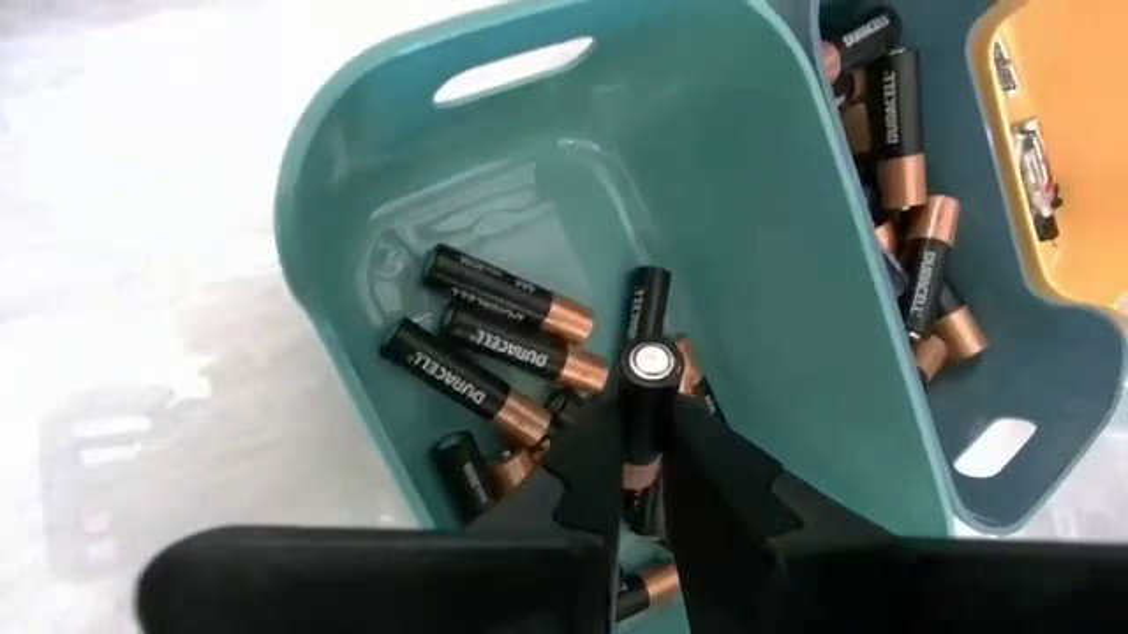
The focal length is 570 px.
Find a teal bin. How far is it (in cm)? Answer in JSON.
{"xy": [653, 155], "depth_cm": 14.6}
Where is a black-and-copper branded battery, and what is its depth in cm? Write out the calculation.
Location: (487, 287)
Edge pixels: (429, 262), (591, 331)
Size in the image = √((591 − 429)² + (331 − 262)²) = 176 px
Physical size ≈ 4.3 cm
Distance from the camera = focal length × physical size ÷ size in the image = 570 × 4.3 ÷ 176 = 13.9 cm
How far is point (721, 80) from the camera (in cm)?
12.0
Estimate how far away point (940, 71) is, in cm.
18.2
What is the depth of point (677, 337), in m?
0.16
